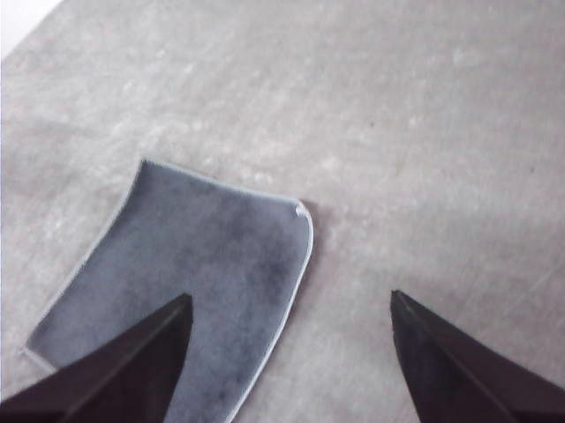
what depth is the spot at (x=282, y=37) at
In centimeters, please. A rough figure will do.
Around 52 cm
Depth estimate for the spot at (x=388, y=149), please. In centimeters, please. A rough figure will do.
Around 37 cm
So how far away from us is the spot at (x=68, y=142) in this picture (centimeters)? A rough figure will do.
Around 56 cm
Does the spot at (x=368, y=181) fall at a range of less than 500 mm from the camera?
Yes
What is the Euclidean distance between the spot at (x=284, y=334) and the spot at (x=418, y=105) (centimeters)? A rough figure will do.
Around 25 cm
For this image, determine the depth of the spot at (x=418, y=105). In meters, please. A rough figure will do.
Around 0.39 m
